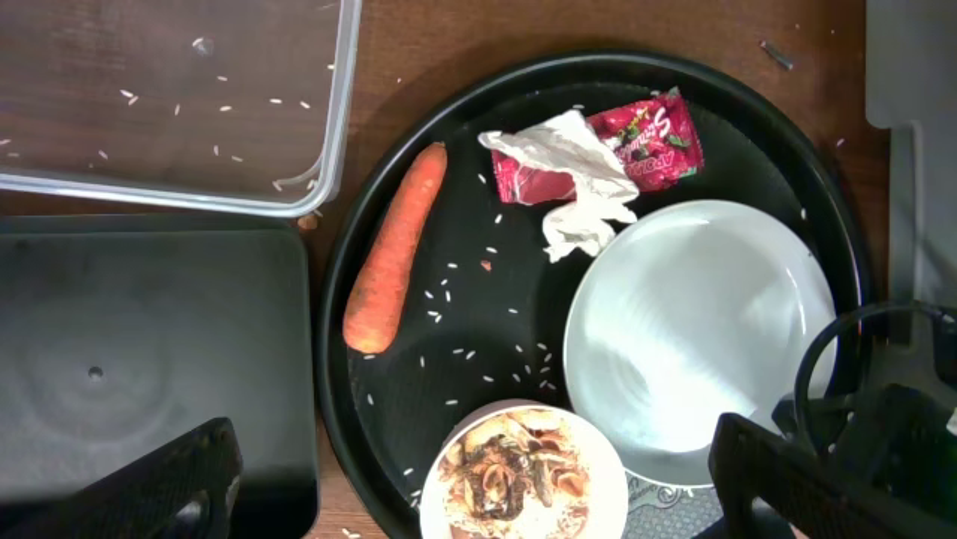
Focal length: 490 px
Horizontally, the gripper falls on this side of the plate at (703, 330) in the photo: left
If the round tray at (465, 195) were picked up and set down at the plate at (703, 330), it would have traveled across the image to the right.
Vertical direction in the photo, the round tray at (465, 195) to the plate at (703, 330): down.
